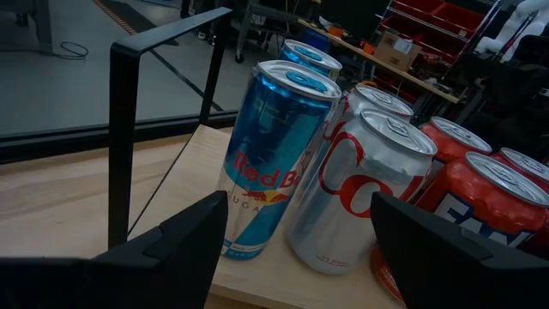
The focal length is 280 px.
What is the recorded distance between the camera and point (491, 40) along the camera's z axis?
6.897 feet

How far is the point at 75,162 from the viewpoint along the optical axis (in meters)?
0.283

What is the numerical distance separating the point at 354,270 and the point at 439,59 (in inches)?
117.30

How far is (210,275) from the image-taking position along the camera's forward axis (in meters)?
0.087

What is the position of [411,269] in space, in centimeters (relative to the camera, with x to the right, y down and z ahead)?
(3.9, 3.3, 8.0)

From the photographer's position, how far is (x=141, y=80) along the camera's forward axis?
7.425 ft

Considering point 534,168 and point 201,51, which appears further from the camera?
point 201,51

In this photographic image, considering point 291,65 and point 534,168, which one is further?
point 534,168

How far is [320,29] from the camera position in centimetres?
295.1

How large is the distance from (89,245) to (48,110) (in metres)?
1.819

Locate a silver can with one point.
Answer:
(364, 193)

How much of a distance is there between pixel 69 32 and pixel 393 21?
376.7 centimetres

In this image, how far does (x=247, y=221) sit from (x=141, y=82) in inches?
93.84

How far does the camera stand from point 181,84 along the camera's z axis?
2.463m

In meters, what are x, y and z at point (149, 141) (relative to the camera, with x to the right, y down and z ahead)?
(-0.162, -0.020, 0.354)

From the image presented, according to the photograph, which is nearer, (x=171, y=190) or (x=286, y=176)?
(x=286, y=176)

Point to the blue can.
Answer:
[274, 163]

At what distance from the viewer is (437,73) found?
9.120 feet

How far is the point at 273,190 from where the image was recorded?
172 millimetres
